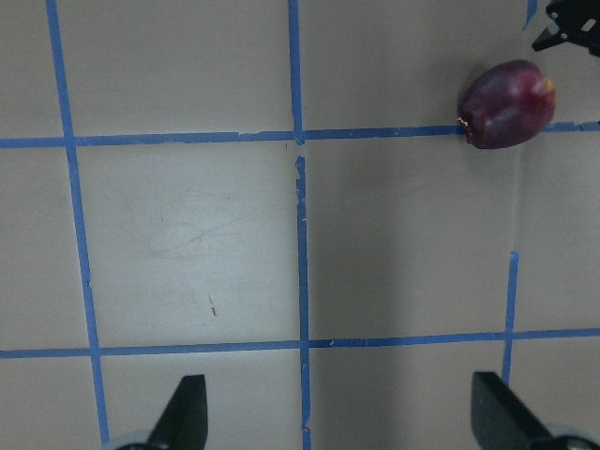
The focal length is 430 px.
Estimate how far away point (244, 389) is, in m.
0.511
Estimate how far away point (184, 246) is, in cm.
47.5
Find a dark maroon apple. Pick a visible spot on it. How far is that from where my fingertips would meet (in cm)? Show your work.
Where the fingertips would meet: pixel (336, 382), depth: about 16.0 cm
Dark maroon apple: pixel (507, 105), depth: about 40.4 cm
Forward = object depth - fingertip depth = 40.4 - 16.0 = 24.4 cm
Right of the fingertips: about 17.8 cm
Down from the fingertips: about -17.0 cm
Distance = sqrt(forward^2 + right^2 + down^2) = sqrt(24.4^2 + 17.8^2 + (-17.0)^2) = 34.7 cm
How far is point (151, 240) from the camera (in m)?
0.472
